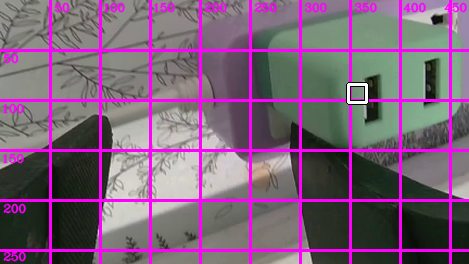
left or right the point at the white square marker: right
